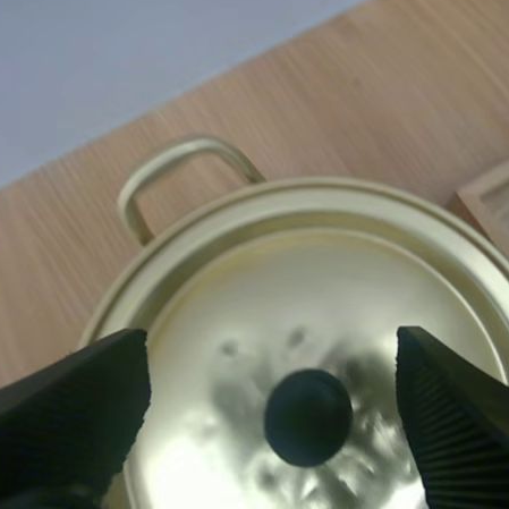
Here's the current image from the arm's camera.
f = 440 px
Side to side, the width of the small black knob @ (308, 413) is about 27 mm.
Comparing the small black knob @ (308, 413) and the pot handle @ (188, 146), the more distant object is the pot handle.
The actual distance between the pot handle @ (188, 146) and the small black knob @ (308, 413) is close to 101 mm.
